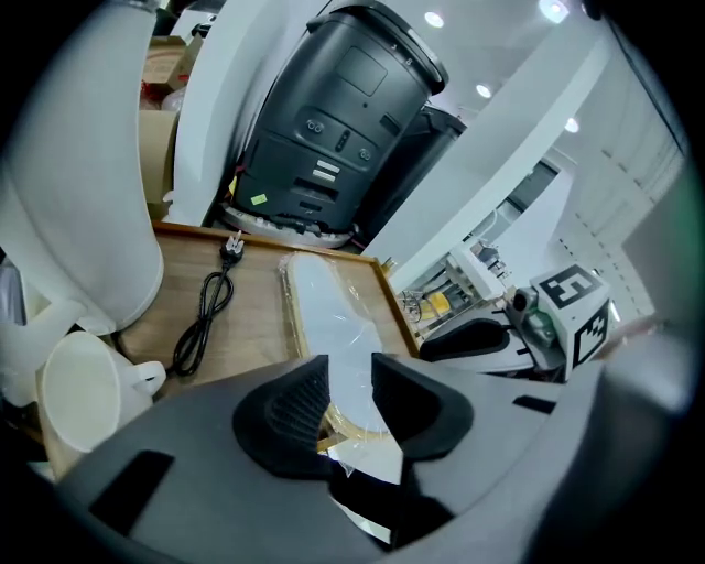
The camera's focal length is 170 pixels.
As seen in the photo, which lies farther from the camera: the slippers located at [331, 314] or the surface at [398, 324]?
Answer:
the surface at [398, 324]
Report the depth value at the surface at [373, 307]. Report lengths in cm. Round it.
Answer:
31 cm
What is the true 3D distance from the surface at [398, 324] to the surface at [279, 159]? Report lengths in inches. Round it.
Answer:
25 in
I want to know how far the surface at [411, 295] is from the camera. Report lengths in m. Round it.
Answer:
1.29 m
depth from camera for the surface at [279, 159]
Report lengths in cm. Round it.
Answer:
49 cm
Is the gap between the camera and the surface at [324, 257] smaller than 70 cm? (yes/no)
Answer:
yes
